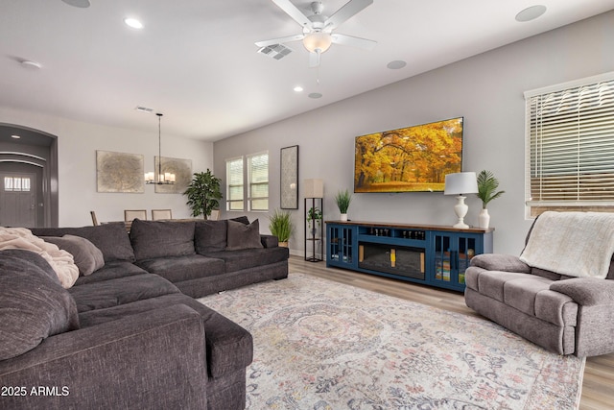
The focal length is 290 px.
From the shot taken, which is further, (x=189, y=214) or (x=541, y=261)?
(x=189, y=214)

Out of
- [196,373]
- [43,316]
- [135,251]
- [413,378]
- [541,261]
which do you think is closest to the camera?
[43,316]

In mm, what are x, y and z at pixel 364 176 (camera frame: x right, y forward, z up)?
(918, 4656, 463)

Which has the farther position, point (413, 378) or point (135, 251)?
point (135, 251)

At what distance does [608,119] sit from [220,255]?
14.1 feet

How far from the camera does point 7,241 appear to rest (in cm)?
183

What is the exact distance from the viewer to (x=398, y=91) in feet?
14.4

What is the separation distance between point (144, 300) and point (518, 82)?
4270 mm

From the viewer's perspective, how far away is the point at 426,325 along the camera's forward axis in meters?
2.47

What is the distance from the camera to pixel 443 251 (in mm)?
3525

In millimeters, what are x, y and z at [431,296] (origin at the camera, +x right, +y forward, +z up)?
(1419, 3307, -1041)

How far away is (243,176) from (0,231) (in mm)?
5705

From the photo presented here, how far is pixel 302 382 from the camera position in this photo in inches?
66.7

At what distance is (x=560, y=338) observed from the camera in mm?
1923

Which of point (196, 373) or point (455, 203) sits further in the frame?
point (455, 203)

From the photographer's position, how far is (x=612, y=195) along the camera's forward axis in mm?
2758

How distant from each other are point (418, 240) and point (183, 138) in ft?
21.9

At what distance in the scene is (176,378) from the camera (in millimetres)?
1100

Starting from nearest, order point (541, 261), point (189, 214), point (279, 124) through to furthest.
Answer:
point (541, 261)
point (279, 124)
point (189, 214)

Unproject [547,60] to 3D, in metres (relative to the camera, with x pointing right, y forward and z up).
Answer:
(2.59, 3.12, 1.55)

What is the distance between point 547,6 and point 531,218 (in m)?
2.08

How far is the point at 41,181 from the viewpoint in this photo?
29.8 feet

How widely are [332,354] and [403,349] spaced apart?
1.71 feet
